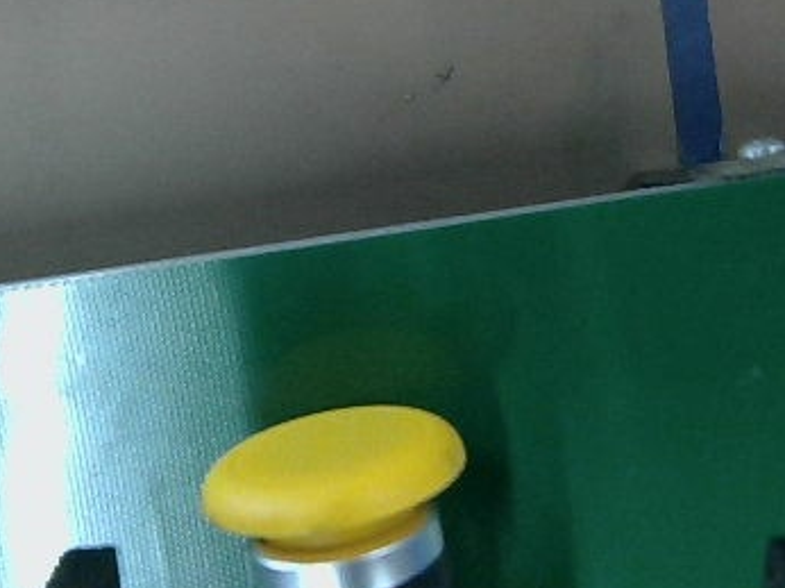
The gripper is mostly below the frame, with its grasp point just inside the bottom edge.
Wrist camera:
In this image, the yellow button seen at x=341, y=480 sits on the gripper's left.
